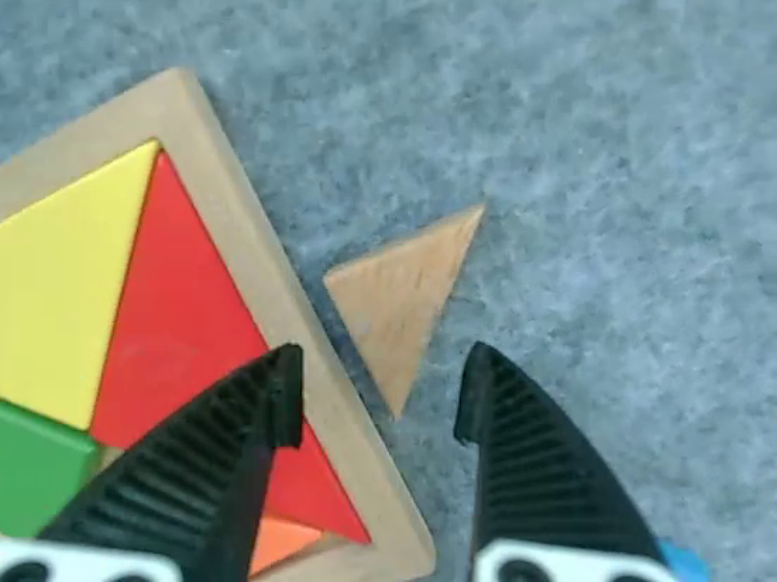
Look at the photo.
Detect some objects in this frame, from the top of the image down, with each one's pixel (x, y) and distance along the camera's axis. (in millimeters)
wooden triangle block: [389, 300]; 128 mm
red triangle block: [182, 324]; 134 mm
orange block: [278, 540]; 148 mm

